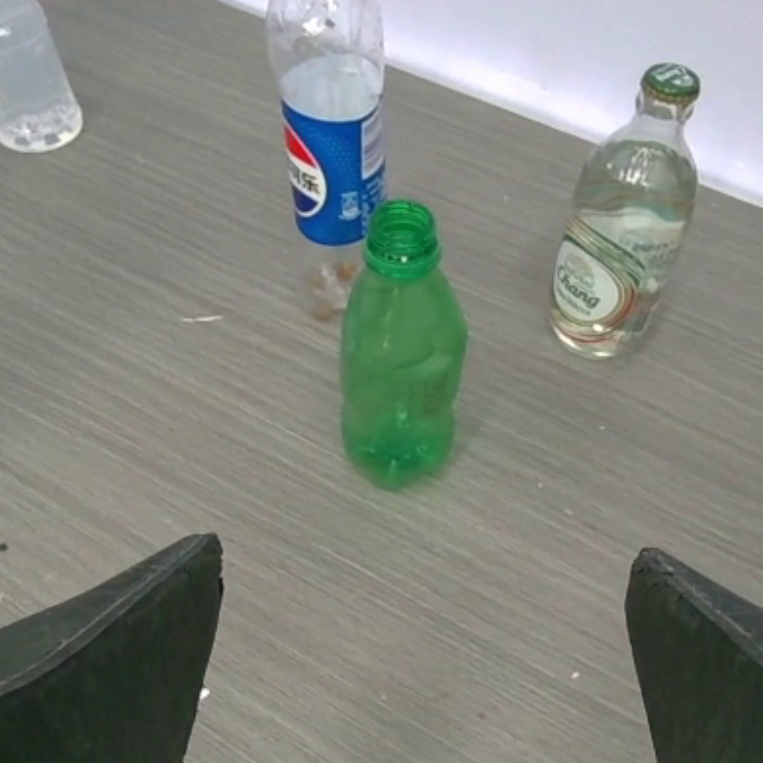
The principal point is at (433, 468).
Give the position of the bottle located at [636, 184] in the camera frame (x right, y down, z forward), in centimeters.
Answer: (10.3, -14.3, 38.5)
In the camera's frame, with x right, y down, z forward, what is the (x, y, z) position of the blue label in centimeters?
Answer: (-4.9, -15.3, 38.6)
